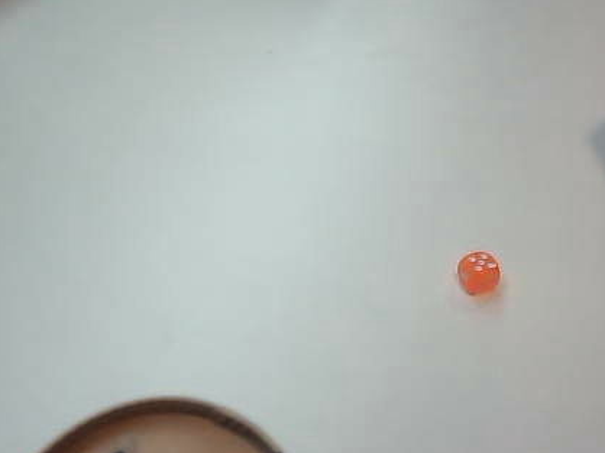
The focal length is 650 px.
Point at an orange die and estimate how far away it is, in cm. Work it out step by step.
Pixel: (478, 267)
Edges: (458, 273), (500, 273)
Apparent size = 500 - 458 = 42 px
Physical size: about 1.5 cm
Depth = focal length * physical size / apparent size = 650 * 1.5 / 42 = 23.2 cm
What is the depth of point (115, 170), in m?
0.326
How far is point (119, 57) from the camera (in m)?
0.410
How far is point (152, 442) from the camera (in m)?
0.114
